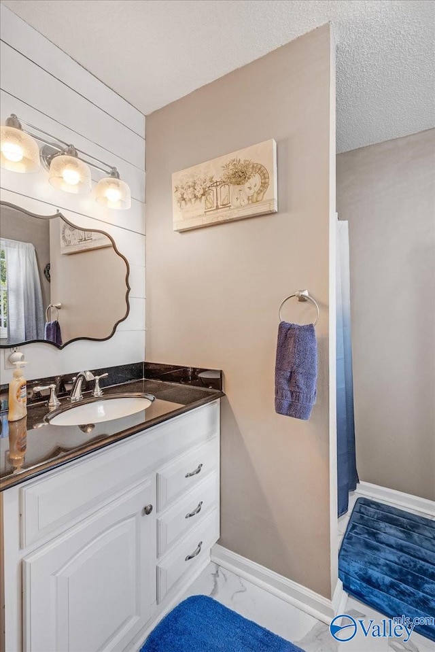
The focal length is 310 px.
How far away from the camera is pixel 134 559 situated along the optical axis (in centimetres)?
110

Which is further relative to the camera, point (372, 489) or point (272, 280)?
point (372, 489)

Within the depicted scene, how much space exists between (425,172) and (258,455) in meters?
2.05

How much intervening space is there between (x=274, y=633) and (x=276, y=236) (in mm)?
1646

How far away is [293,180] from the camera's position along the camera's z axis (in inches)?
53.8

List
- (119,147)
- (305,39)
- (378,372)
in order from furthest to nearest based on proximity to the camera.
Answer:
(378,372)
(119,147)
(305,39)

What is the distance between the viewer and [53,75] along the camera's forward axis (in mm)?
1375

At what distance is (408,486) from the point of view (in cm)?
207

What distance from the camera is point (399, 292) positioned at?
208 centimetres

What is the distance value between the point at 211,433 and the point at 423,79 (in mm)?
2107

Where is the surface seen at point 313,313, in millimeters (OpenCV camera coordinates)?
(413, -55, 1326)

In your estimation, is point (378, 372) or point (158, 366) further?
point (378, 372)

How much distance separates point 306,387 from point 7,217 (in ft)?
4.50

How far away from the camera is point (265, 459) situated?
1459 mm

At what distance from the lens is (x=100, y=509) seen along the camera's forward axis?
3.25 ft

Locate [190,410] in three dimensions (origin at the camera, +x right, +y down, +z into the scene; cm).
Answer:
(-12, 37, 135)

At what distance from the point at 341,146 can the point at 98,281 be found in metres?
1.93

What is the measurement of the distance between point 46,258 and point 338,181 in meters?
2.06

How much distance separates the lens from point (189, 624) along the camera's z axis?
4.07 feet

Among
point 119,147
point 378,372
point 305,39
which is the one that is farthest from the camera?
point 378,372

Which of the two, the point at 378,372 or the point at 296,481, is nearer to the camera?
the point at 296,481

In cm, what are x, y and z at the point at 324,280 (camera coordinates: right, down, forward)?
(45, -19, 129)

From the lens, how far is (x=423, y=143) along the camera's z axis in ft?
6.61
